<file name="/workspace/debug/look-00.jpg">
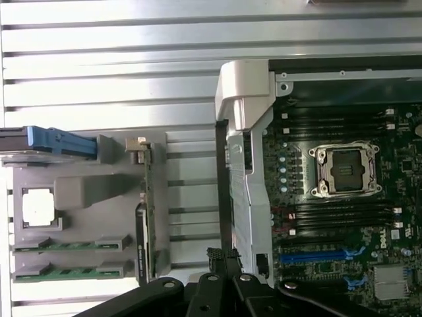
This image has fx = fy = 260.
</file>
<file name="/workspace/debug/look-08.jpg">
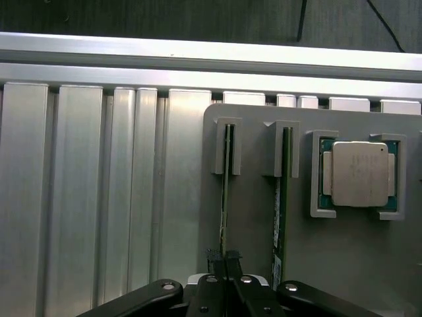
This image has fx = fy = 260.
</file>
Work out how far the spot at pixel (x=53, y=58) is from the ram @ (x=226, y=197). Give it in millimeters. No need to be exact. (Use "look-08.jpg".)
161 mm
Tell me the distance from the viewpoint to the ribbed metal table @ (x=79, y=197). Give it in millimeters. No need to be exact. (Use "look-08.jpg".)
184 mm
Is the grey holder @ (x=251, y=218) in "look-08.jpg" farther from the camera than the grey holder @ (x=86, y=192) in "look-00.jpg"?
no
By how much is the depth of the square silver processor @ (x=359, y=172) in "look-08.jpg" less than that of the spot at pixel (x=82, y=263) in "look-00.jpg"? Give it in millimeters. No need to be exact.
191 mm
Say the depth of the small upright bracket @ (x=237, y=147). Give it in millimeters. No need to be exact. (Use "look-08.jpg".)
161 mm
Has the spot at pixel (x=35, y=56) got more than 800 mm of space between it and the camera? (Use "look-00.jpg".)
no
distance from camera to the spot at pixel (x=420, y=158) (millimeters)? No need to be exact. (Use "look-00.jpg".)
370 mm
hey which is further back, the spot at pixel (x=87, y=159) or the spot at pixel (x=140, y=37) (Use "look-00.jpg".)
the spot at pixel (x=140, y=37)
